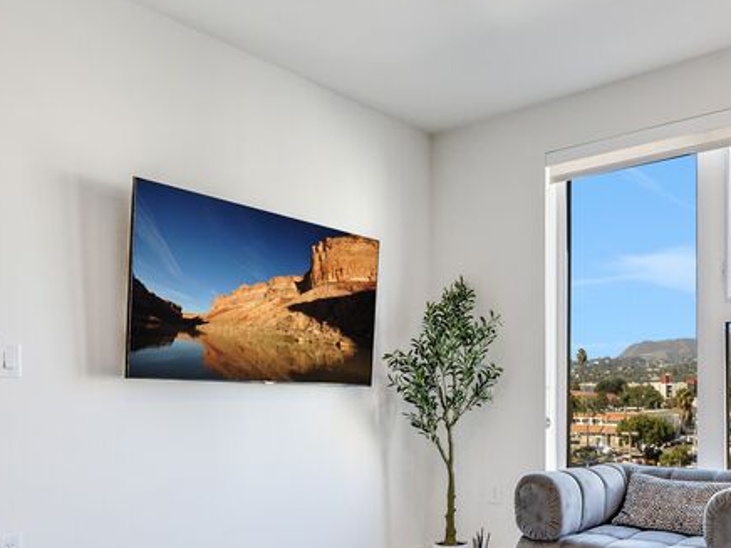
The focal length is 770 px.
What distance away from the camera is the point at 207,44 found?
12.5 ft

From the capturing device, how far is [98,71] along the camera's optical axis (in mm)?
3417

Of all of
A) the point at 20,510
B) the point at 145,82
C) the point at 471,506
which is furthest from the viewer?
the point at 471,506

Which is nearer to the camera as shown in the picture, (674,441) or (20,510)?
(20,510)

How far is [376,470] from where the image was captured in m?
4.24

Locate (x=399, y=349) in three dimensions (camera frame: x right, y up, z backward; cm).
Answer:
(23, -46, -447)

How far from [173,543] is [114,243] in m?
1.29

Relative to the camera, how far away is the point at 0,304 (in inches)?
119

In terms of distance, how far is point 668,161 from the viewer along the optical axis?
3.96 meters

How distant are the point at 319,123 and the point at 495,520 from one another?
238cm

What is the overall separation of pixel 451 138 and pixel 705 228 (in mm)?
1694

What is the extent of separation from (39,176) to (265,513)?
1753 mm

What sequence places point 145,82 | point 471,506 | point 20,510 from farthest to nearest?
point 471,506 → point 145,82 → point 20,510

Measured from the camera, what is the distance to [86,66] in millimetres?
3385

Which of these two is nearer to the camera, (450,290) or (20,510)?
(20,510)

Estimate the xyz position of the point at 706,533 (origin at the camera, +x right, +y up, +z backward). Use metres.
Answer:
(1.24, -0.94, -2.54)

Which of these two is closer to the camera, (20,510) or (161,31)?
(20,510)

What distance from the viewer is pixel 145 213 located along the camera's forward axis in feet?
10.9

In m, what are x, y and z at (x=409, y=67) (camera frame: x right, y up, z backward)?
(0.26, 0.99, -4.04)

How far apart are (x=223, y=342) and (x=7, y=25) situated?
1413 millimetres

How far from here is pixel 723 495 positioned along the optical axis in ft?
8.29

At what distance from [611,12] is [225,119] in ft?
5.84

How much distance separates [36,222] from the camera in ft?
10.4
